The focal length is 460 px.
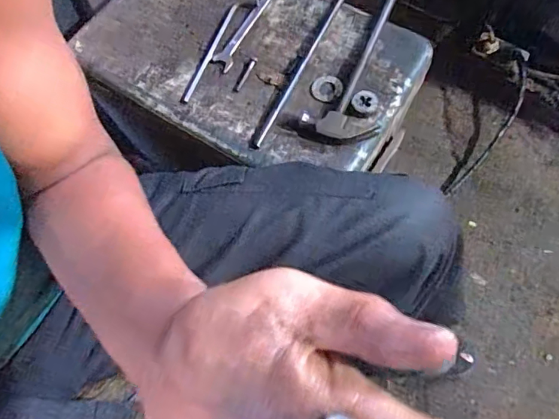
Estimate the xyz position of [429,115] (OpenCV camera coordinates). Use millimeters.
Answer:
(351, -221, 1067)

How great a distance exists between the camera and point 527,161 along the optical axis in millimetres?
1003

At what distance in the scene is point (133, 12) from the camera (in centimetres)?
71.2

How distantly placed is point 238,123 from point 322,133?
0.121 m

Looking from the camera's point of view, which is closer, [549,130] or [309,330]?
[309,330]

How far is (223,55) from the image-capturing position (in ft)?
2.216

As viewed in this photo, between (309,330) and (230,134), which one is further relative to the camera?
(230,134)

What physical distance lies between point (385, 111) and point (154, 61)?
351mm

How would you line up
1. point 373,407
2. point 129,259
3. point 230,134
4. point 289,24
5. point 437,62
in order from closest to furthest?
1. point 373,407
2. point 129,259
3. point 230,134
4. point 289,24
5. point 437,62

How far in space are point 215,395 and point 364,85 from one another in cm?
53.4

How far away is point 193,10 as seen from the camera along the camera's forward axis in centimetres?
71.6

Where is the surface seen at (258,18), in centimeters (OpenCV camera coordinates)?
(-3.4, -30.0, 70.0)

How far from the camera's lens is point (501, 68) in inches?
41.92

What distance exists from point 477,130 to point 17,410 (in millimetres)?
991

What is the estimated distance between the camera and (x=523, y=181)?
988 mm

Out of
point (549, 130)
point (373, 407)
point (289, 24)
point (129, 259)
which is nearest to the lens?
point (373, 407)

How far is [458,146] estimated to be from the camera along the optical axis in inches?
40.55

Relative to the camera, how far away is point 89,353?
1.493 feet

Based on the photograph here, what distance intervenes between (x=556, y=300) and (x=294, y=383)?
0.920m

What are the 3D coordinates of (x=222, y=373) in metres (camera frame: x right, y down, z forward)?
(-0.021, 0.061, 0.173)

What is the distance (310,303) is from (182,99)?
538 mm

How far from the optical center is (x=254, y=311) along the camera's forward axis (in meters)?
0.172

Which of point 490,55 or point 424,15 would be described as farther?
point 424,15
